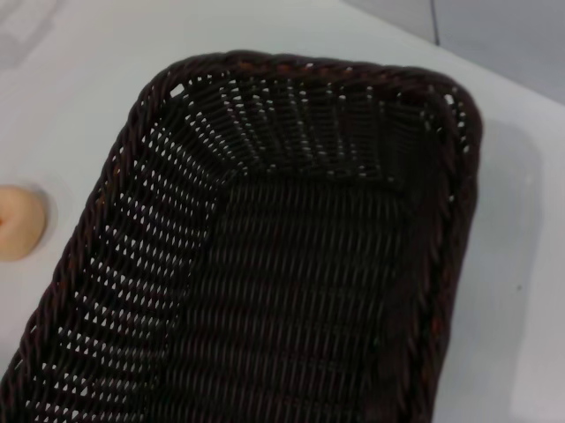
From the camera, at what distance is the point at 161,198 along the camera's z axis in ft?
1.211

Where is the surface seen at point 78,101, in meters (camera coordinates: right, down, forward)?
(-0.199, -0.105, 0.510)

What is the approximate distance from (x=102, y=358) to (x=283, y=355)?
116 mm

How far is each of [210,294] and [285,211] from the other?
0.266 ft

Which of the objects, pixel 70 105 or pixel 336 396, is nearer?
pixel 336 396

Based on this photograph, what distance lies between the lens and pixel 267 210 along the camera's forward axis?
0.397 metres

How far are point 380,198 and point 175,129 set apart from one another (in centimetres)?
14.8

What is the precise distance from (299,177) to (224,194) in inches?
2.38

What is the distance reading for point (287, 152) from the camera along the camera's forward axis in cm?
38.4

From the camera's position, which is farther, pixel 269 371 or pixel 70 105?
pixel 70 105

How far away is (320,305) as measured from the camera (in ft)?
1.167

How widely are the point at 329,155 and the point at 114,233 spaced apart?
151 mm

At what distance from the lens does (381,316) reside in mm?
339

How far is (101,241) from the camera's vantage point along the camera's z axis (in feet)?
1.084

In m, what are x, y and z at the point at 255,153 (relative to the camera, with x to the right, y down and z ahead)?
(-0.024, -0.044, 0.396)

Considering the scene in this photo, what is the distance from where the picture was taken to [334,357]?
13.37 inches

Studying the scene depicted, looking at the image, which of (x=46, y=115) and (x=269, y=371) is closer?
(x=269, y=371)

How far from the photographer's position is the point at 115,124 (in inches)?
19.12

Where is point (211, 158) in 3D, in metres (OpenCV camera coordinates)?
(-0.057, -0.041, 0.397)

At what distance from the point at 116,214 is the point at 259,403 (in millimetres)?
150

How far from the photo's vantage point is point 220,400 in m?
0.350
